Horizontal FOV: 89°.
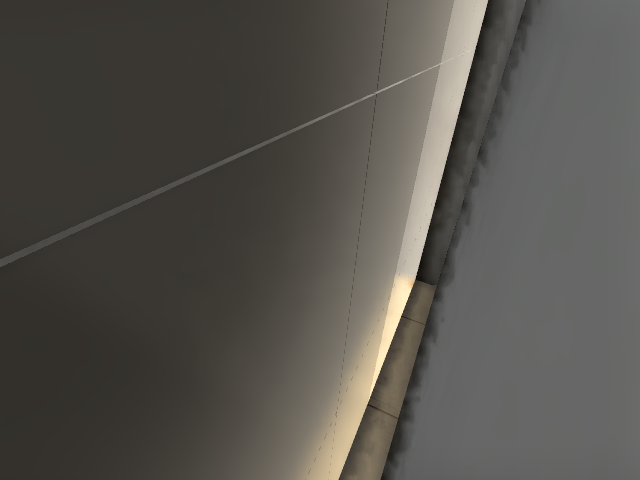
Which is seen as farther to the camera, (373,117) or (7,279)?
(373,117)

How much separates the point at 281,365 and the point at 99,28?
20.6 cm

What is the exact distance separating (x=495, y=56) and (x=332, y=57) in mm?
1041

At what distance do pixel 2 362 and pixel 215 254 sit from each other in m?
0.066

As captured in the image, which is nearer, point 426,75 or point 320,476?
point 426,75

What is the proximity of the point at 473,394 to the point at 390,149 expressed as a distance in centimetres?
30.3

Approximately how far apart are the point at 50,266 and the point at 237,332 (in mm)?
96

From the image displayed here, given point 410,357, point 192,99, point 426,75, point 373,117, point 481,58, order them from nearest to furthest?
point 192,99 → point 373,117 → point 426,75 → point 481,58 → point 410,357

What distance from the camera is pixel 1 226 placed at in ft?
0.210

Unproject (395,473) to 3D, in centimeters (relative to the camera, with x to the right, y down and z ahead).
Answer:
(6.3, 19.4, 27.1)

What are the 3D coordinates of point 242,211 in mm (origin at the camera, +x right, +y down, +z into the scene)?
(-32, -12, 135)

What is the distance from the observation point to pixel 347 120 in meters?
0.212

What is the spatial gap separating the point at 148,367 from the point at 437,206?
1.268 meters

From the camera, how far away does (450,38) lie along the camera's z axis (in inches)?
19.64

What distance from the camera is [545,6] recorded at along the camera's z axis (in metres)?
0.195

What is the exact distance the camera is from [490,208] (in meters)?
0.157

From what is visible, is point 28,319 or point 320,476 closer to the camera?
point 28,319

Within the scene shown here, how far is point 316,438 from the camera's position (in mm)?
412

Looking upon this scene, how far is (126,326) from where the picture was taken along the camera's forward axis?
0.098 metres

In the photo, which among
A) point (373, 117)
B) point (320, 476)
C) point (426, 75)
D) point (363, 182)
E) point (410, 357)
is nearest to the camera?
point (373, 117)

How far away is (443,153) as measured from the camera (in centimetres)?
96.9

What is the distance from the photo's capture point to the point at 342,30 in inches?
6.75

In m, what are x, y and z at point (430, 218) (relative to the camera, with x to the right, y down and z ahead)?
(0.426, -0.083, 1.256)
